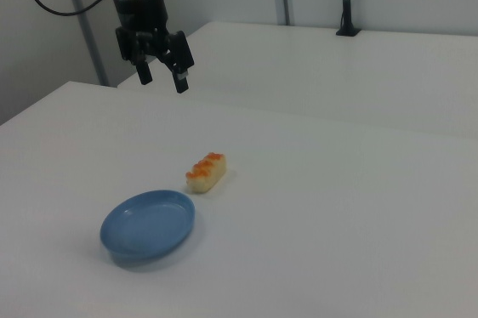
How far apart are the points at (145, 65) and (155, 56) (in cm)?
6.7
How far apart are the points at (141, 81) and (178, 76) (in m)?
0.099
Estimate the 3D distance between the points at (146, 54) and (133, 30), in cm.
6.3
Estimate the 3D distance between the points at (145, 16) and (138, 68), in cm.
12.8
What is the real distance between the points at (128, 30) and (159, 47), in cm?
5.4
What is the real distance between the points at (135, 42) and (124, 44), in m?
0.045
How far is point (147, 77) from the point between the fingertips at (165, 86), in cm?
4.5
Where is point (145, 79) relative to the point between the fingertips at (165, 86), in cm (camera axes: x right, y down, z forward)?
-4.0, -1.4, 1.7
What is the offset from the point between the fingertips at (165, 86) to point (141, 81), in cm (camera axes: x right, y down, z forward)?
-4.5, -1.0, 1.5
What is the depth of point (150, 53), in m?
0.850
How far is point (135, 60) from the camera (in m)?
0.885
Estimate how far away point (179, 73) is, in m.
0.839
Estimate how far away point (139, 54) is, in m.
0.869
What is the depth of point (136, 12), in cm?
78.7
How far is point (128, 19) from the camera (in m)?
0.796
